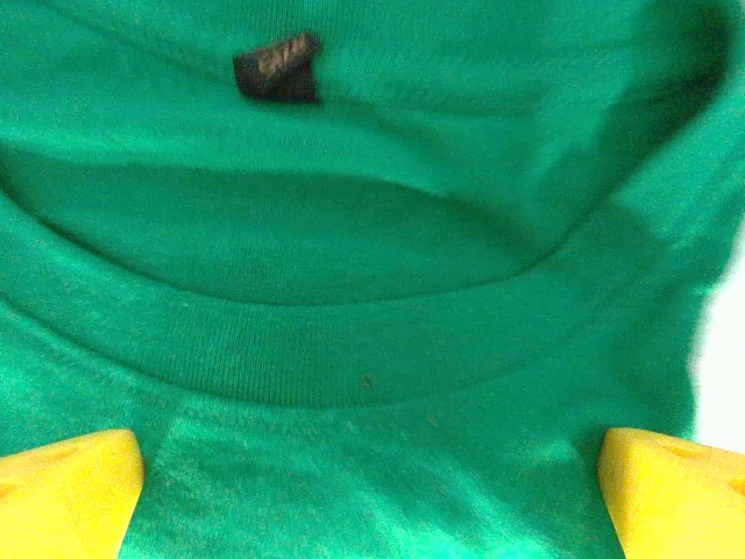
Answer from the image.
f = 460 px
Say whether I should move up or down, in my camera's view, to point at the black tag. Up.
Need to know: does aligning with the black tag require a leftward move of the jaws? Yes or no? Yes.
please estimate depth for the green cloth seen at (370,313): 3.8 inches.
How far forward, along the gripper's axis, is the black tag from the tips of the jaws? 1.4 inches.
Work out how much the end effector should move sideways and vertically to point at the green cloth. 0.0 inches right, then 0.9 inches up.
